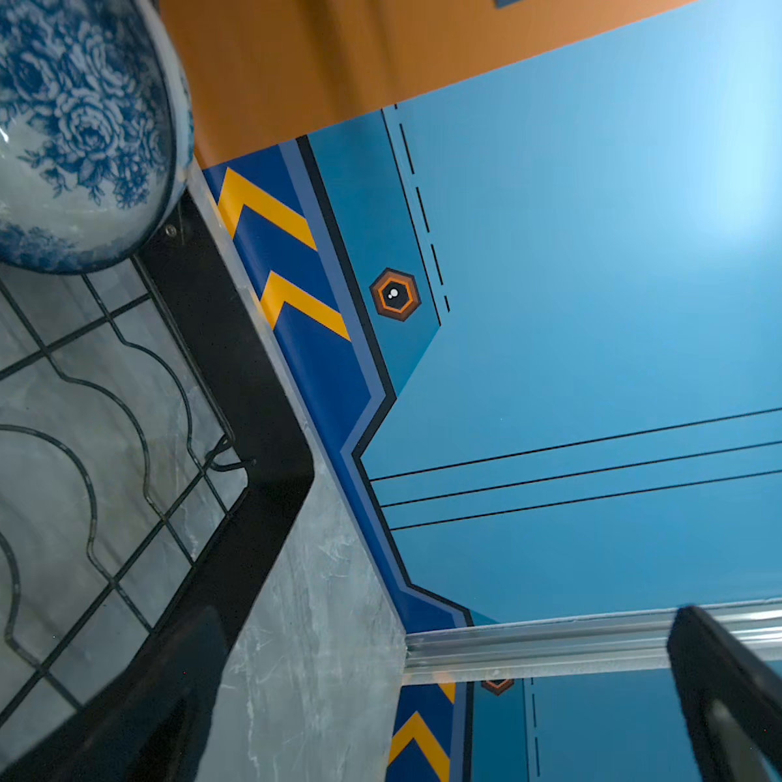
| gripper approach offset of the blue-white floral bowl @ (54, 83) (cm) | 14.9 |
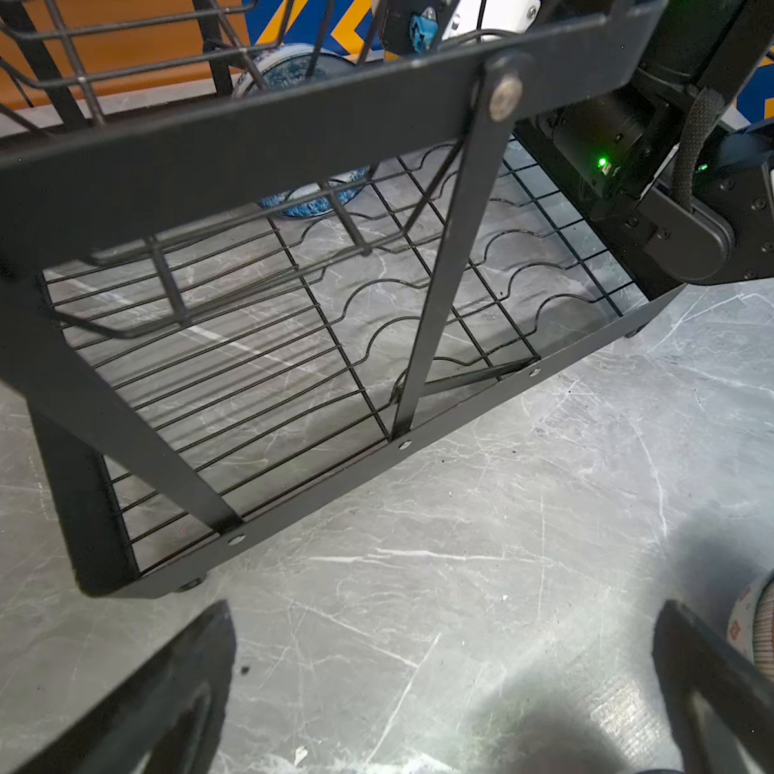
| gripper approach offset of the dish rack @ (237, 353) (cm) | 22.8 |
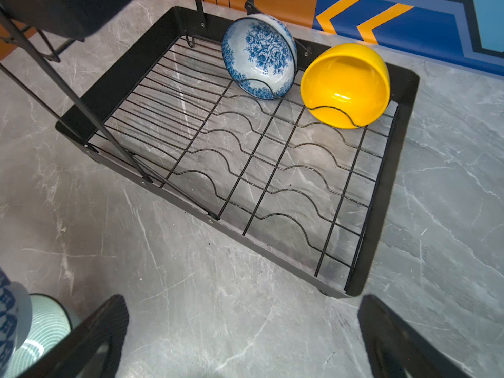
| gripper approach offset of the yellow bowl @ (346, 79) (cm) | 28.0 |
